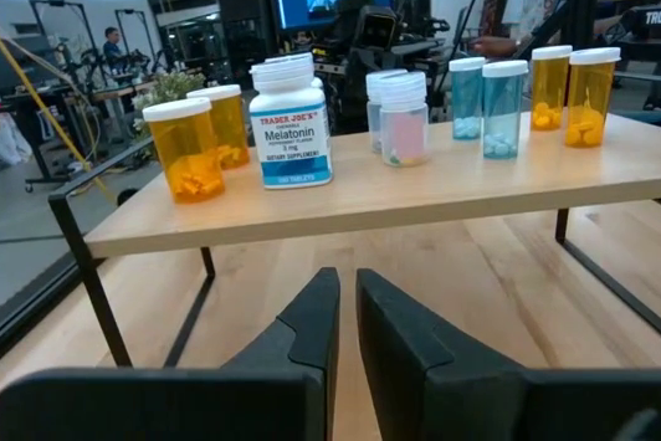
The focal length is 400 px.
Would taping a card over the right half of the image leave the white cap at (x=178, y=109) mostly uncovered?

Yes

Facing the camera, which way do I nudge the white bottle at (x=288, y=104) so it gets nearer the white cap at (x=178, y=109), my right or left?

Right

